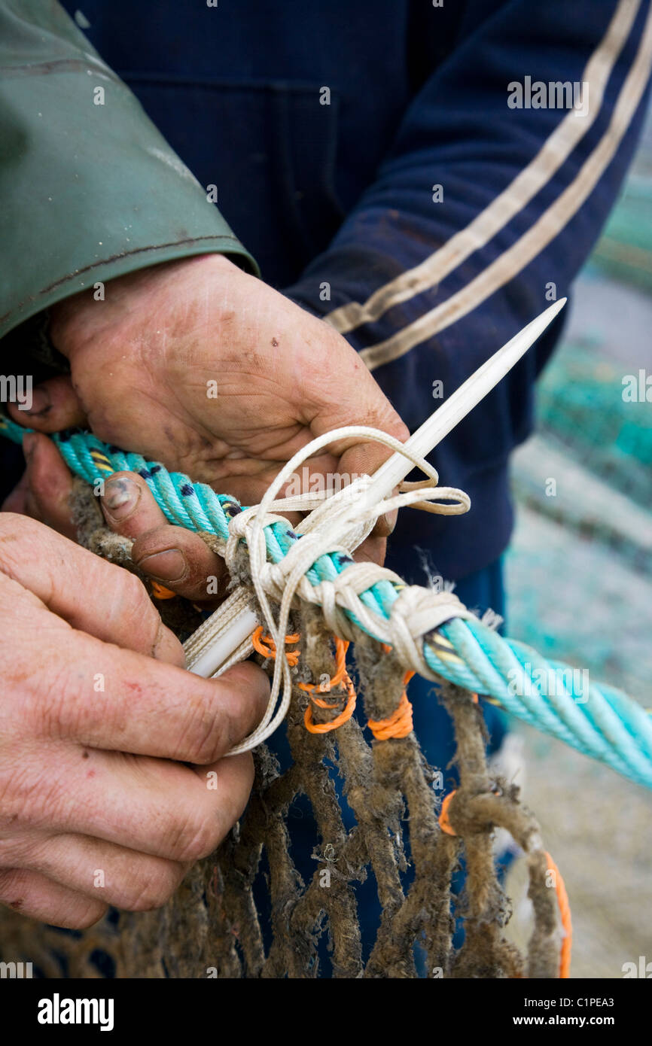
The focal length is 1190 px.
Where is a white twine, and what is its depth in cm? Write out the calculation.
Location: (339, 592)
Endpoints: (230, 752), (427, 463)
Apparent span = √((427 − 230)² + (752 − 463)²) = 350 px
Actual span ≈ 9.0 cm
Distance = focal length × actual span / apparent span = 1190 × 9.0 / 350 = 30.6 cm
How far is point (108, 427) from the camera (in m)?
0.383
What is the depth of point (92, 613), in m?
0.310
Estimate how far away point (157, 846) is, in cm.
30.7
